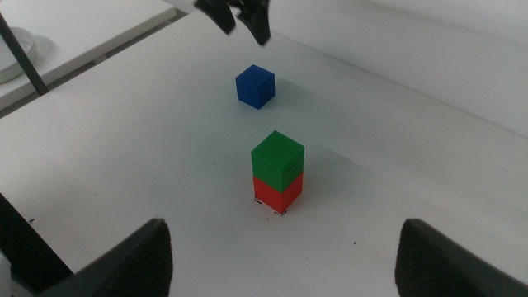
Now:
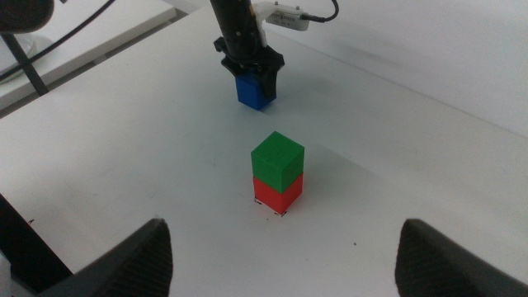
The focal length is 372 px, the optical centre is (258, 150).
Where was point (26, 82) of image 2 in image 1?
[26, 81]
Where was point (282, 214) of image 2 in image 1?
[282, 214]
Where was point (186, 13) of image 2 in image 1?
[185, 13]
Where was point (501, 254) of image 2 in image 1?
[500, 253]
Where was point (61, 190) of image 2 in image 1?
[61, 189]
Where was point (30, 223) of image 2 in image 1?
[30, 222]
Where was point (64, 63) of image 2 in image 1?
[64, 62]
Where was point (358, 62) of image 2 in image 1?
[358, 61]
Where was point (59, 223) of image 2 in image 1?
[60, 222]
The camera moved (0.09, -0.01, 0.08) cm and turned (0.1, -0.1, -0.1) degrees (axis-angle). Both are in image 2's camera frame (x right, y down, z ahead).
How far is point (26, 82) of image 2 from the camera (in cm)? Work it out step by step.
In image 1: (26, 81)
Lens distortion: small
With the camera's turn undone = (26, 81) rotated by (-0.1, 0.1, 0.1) degrees = (27, 81)
Disparity in x = 27 − 26 = 1 px, too small to triangulate
Depth ≈ 72.9 cm
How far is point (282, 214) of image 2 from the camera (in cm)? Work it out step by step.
In image 1: (282, 214)
Lens distortion: small
With the camera's turn undone = (282, 214) rotated by (-0.1, 0.1, 0.1) degrees = (283, 215)
Disparity in x = 283 − 282 = 1 px, too small to triangulate
Depth ≈ 52.0 cm
